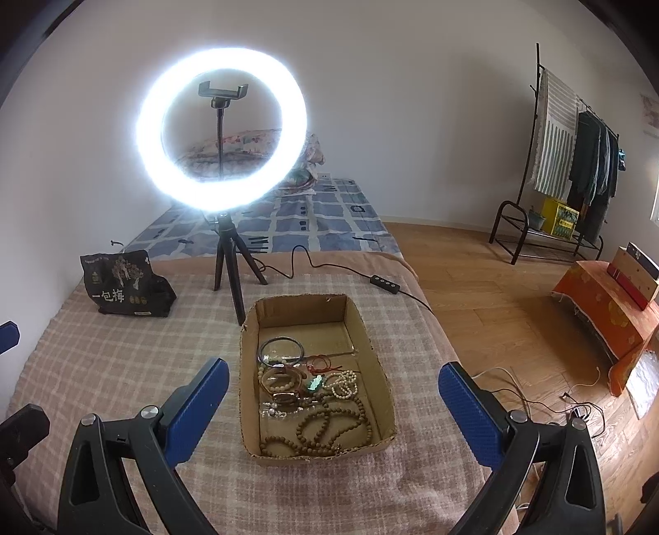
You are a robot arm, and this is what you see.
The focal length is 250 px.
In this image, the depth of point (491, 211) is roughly 1.752 meters.
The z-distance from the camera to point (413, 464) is 0.254 meters.
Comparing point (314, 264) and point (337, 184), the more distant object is point (337, 184).
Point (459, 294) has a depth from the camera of 1.119 meters.
